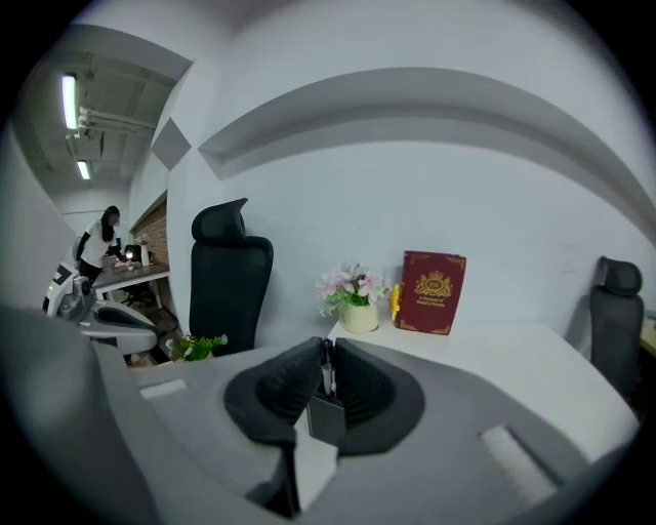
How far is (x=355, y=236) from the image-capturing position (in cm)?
49.9

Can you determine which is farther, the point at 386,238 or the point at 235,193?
the point at 235,193

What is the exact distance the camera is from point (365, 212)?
1.559ft

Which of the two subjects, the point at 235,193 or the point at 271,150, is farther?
the point at 235,193

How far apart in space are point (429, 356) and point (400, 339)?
0.087m

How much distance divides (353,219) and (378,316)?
0.328 m

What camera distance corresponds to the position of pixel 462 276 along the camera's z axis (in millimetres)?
322

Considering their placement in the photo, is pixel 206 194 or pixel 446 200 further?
pixel 206 194

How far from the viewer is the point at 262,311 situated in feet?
2.313

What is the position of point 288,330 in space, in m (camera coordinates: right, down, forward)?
(-0.186, 0.319, 0.668)

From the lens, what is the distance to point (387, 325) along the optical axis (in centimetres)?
43.0

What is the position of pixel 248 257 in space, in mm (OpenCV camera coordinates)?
(-273, -12, 492)

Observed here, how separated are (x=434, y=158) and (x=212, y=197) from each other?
1002 mm

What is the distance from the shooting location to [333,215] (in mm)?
512

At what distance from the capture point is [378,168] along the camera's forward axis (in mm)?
436

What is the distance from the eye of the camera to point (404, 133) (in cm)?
38.6

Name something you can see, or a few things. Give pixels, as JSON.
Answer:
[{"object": "thin metal pen", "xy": [328, 365]}]

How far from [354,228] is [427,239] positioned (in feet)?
0.767
